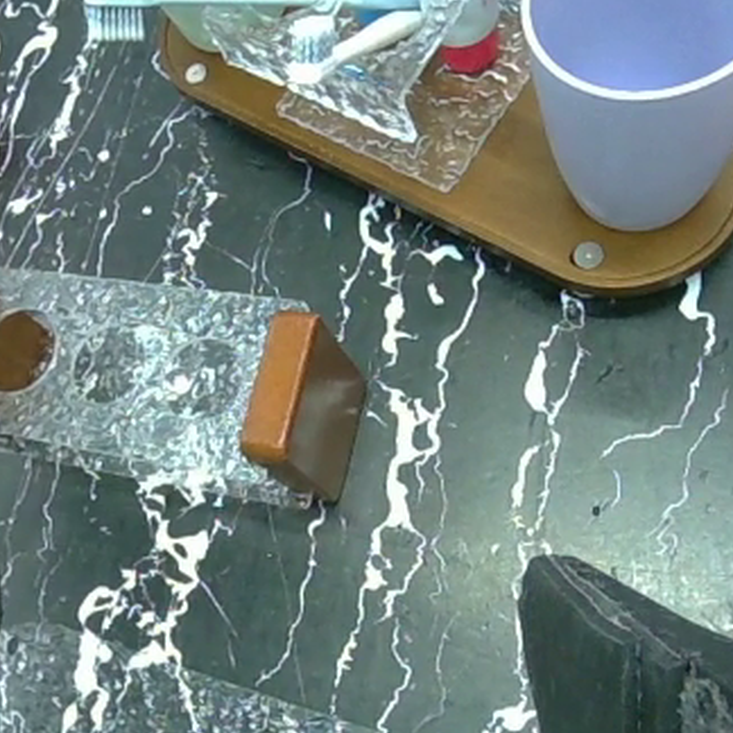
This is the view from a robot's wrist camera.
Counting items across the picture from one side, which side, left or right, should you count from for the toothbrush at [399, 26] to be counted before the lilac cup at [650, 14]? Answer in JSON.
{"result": "left"}

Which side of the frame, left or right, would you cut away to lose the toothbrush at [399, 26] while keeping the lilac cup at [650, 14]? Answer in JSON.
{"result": "left"}

